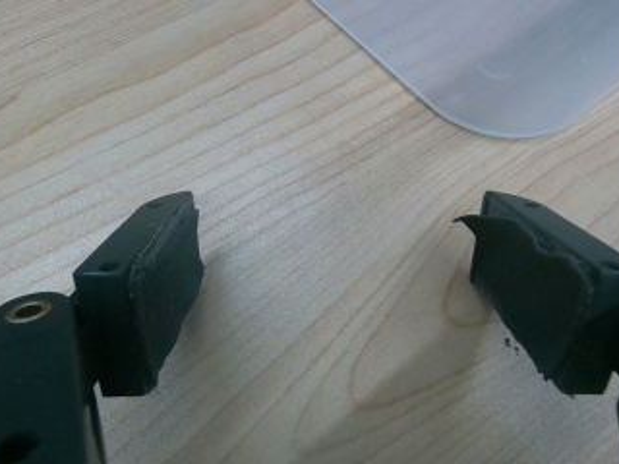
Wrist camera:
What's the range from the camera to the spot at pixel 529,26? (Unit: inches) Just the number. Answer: 5.7
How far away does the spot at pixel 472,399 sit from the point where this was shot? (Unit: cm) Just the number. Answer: 9.4
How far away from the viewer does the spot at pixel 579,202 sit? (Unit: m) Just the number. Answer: 0.117
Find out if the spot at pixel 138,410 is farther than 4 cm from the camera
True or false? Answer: True
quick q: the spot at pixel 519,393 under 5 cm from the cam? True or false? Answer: False
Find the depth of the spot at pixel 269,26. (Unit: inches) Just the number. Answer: 5.6
